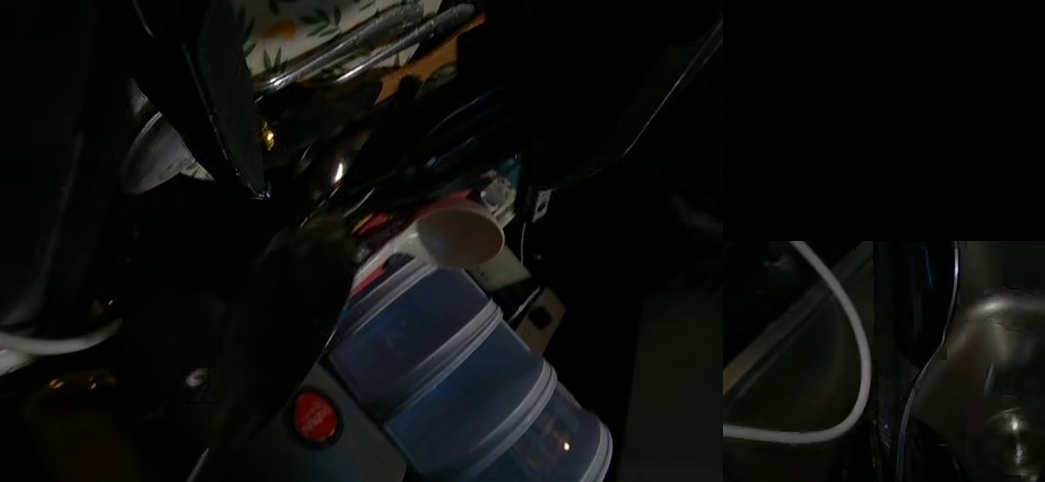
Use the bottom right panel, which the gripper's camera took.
**which is nearer, the white hose at x=848, y=310 or the spot at x=959, y=475**
spot at x=959, y=475

**Is the spot at x=1021, y=312 located more distant from the camera compared to the spot at x=776, y=369?**
yes

**Is the separation between the spot at x=1031, y=459 and the camera under 30 centimetres?**
no

